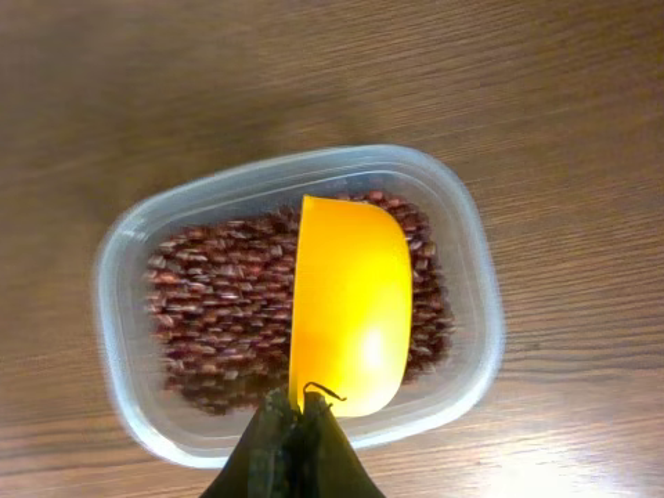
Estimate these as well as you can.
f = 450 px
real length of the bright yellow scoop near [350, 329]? Roughly 5.7 centimetres.
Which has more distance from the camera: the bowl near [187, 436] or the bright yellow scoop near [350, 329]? The bowl.
